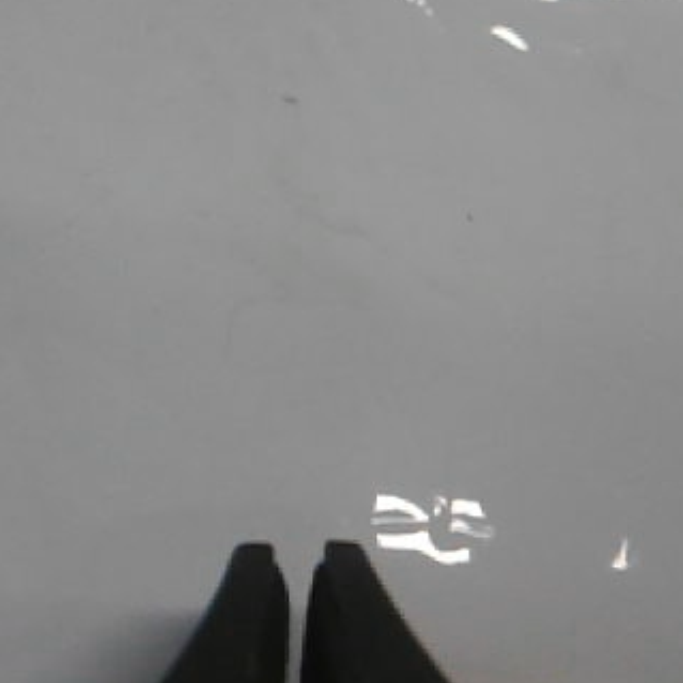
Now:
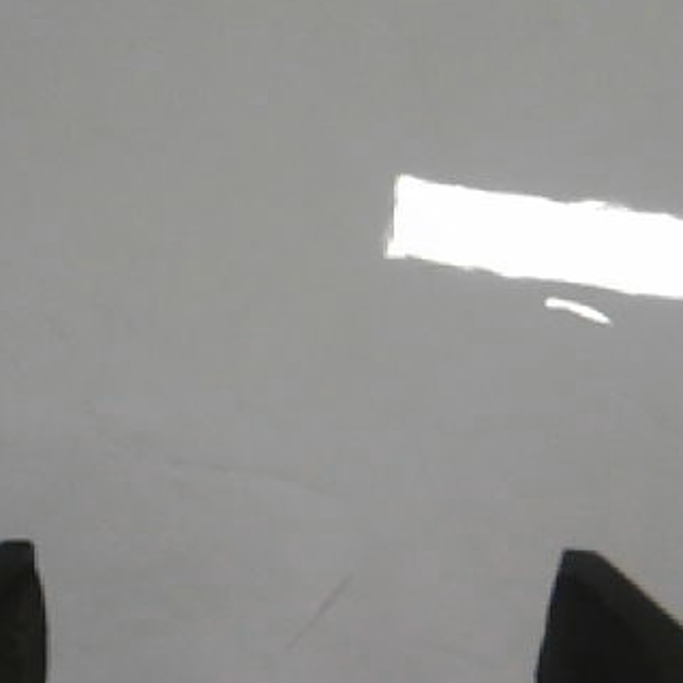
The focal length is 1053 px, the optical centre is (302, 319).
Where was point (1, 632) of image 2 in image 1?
on the gripper
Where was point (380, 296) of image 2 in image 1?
out of view
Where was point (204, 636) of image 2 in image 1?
out of view
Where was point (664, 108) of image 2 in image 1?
out of view
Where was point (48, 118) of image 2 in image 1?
out of view
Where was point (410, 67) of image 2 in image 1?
out of view
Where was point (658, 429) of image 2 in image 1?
out of view
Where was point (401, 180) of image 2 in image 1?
out of view
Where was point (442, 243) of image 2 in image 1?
out of view
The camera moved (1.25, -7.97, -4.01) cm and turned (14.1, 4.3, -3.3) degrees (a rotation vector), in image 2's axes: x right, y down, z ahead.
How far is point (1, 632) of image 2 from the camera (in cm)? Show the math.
Same point in image 1: it moves with the camera, so can't triangulate
Depth by eye ≈ 9.4 cm
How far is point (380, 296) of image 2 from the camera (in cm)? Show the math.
Same point in image 1: out of view, so can't triangulate
Depth by eye ≈ 23.7 cm
